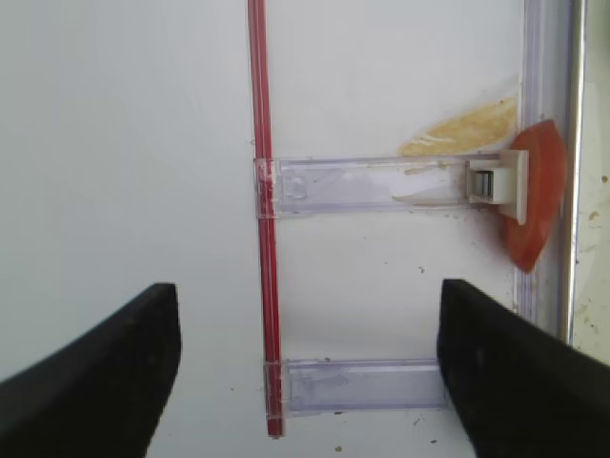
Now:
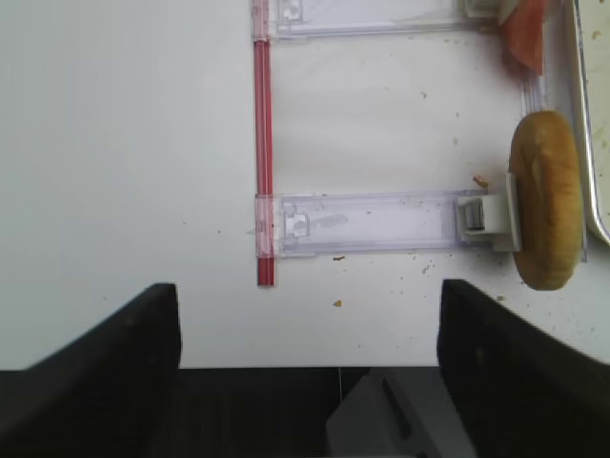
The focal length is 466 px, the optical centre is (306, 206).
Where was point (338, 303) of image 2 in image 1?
[339, 449]
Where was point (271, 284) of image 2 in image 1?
[279, 434]
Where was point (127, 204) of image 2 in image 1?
hidden
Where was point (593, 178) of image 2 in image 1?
hidden
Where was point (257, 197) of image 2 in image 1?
[265, 363]
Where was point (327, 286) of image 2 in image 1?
[330, 436]
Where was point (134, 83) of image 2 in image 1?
[144, 256]
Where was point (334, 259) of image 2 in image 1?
[335, 413]
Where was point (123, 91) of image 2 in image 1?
[134, 263]
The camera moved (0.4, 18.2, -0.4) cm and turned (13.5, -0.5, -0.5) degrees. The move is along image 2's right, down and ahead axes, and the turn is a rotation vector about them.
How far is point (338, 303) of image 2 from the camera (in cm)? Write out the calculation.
Match in image 1: (339, 449)
Lens distortion: small
Corrected for the turn = (339, 449) rotated by (-13.5, 0.5, 0.5) degrees = (346, 612)
Parallax in y = 612 - 303 = 309 px
Pixels from centre = 612 - 206 = 406 px
Depth = (focal length * move down - pixels from centre * move ahead) / parallax = (466 * 18.2 - 406 * (-0.4)) / 309 = (8481.2 - (-162.4)) / 309 = 8643.6 / 309 = 28.0 cm
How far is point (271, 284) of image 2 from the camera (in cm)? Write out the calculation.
Match in image 1: (279, 434)
Lens distortion: small
Corrected for the turn = (279, 434) rotated by (-13.5, 0.5, 0.5) degrees = (276, 591)
Parallax in y = 591 - 284 = 307 px
Pixels from centre = 591 - 206 = 385 px
Depth = (focal length * move down - pixels from centre * move ahead) / parallax = (466 * 18.2 - 385 * (-0.4)) / 307 = (8481.2 - (-154)) / 307 = 8635.2 / 307 = 28.1 cm
